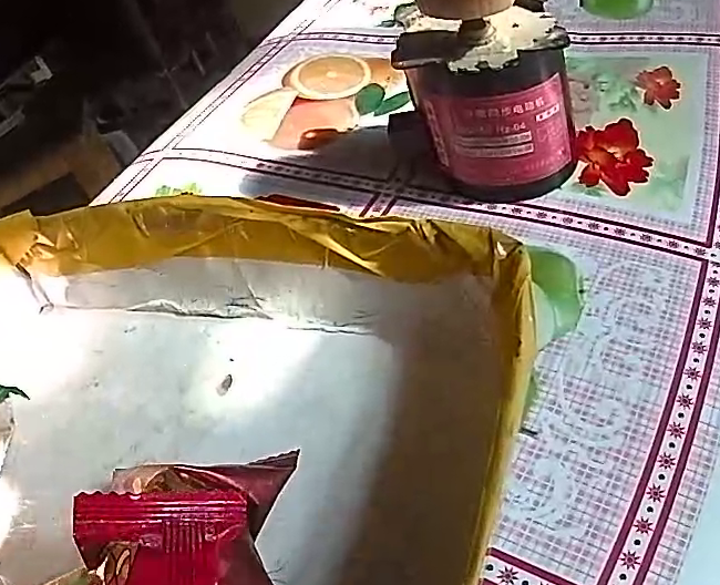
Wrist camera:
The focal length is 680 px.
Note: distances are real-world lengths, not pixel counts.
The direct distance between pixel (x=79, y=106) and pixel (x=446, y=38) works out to 52.4 inches.
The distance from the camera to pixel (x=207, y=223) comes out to 8.1 inches.
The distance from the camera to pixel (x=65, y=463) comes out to 7.6 inches.
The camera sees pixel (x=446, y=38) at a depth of 8.7 inches.
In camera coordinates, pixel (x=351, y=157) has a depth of 11.2 inches.
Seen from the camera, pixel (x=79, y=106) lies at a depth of 53.4 inches.
